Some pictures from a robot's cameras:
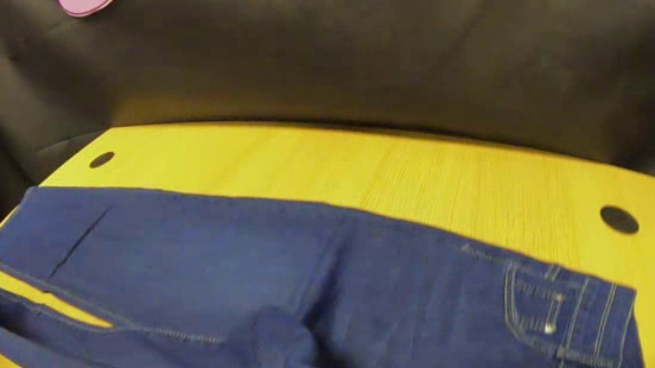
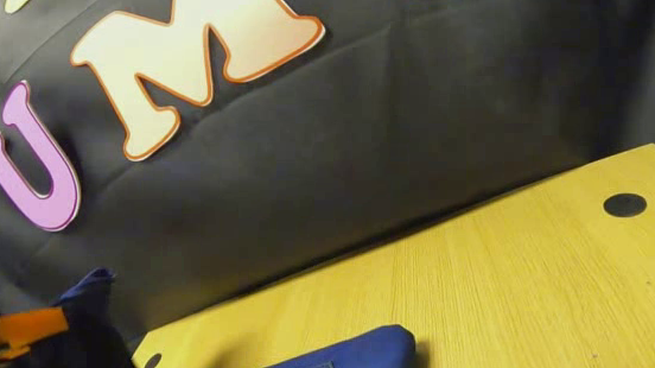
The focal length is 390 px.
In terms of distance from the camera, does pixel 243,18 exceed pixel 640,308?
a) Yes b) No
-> a
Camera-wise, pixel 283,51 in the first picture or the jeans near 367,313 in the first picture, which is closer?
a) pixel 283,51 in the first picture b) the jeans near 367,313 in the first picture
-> b
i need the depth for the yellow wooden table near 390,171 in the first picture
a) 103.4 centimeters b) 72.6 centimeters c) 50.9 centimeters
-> c
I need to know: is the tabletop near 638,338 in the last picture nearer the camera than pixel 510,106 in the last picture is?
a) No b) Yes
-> b
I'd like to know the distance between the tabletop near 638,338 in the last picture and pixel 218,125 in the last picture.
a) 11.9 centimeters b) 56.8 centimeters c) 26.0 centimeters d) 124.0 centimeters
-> b
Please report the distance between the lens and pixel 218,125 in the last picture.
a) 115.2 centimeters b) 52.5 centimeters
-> b
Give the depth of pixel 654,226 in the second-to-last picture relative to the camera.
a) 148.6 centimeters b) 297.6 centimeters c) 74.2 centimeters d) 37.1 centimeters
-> d
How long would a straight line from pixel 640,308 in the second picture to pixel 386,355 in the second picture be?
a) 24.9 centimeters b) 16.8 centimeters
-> a
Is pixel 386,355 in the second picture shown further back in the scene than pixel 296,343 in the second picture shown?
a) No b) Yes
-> a
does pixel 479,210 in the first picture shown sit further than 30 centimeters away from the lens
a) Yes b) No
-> a
